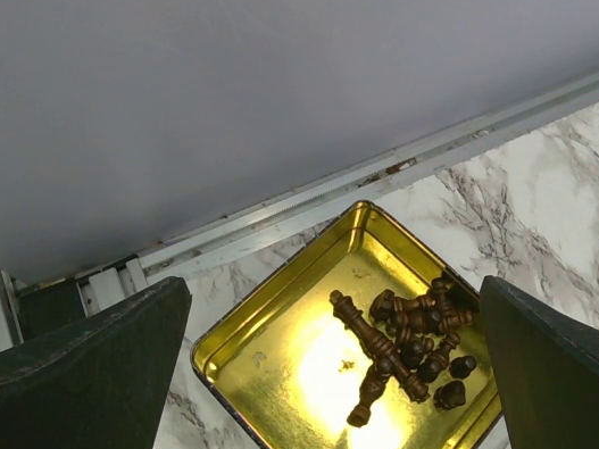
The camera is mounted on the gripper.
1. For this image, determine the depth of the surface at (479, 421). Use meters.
0.331
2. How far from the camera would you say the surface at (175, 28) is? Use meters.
0.271
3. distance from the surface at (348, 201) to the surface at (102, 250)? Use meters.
0.210
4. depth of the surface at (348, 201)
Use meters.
0.447
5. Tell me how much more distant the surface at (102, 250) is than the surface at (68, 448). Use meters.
0.328
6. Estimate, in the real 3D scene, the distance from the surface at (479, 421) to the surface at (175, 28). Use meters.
0.314
